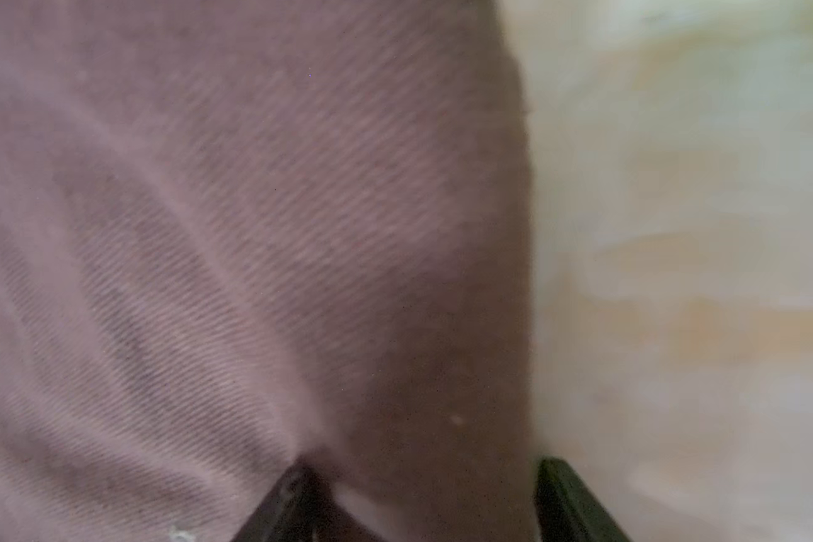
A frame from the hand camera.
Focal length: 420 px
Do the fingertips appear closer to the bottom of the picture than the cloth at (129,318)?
Yes.
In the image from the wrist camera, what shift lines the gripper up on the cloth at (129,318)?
Needs 6.9cm to the left and 3.2cm up to point at the cloth.
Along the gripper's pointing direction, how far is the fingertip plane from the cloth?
The cloth: 2.0cm.
